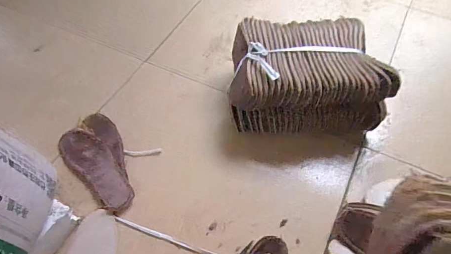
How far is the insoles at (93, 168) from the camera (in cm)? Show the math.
Endpoints: (70, 129), (130, 206)
Physical size ~ 21.3 cm
Size in pixels = sqrt((130 - 70)**2 + (206 - 129)**2) = 98 px
Focal length ~ 340 px
Distance = focal length * physical size / size in pixels = 340 * 21.3 / 98 = 73.9 cm
